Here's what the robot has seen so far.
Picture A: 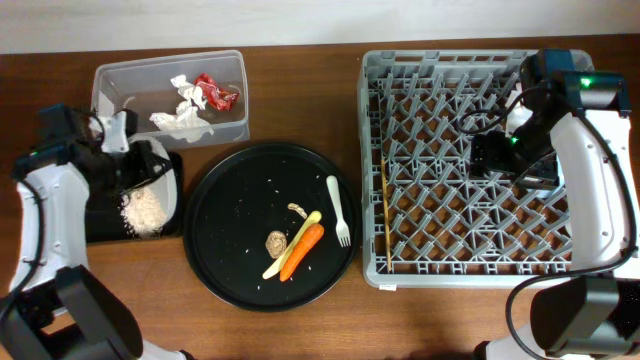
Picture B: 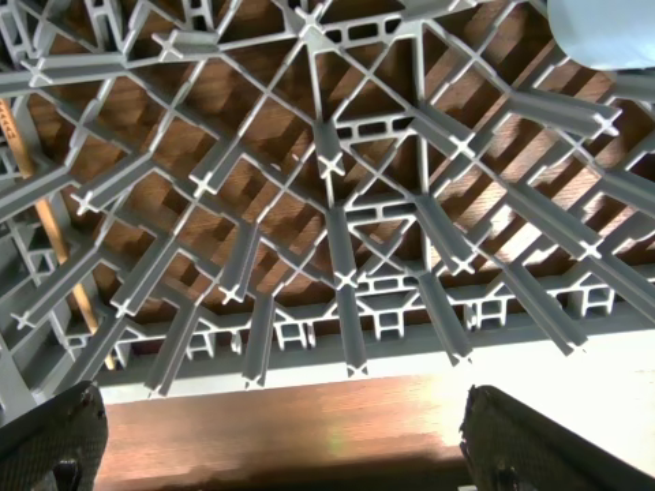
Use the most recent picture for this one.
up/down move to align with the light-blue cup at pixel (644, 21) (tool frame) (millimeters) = 79 up
